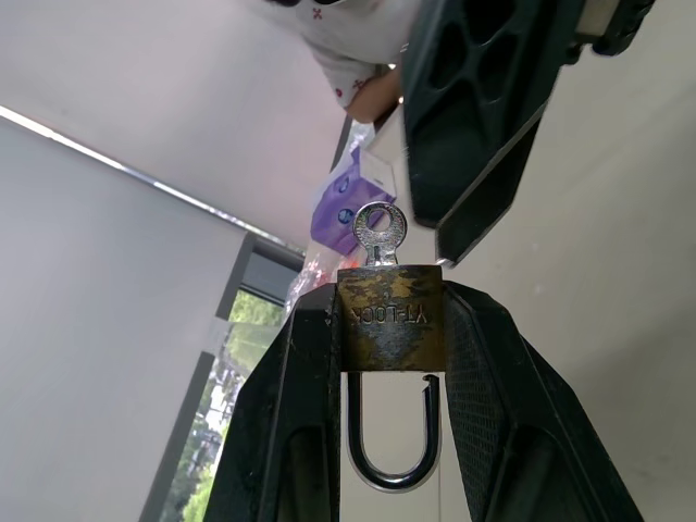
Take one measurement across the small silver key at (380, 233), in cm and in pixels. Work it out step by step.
True size ≈ 1.3 cm
Endpoints: (353, 233), (406, 233)
Size in the image = 406 - 353 = 53 px
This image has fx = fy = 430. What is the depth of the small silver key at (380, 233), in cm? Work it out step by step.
Depth = focal length × true size / size in the image = 430 × 1.3 / 53 = 10.5 cm
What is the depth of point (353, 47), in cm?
88.1
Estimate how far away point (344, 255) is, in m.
0.600
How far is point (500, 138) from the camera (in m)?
0.079
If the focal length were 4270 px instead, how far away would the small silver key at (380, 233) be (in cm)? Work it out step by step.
Depth = focal length × true size / size in the image = 4270 × 1.3 / 53 = 104.7 cm
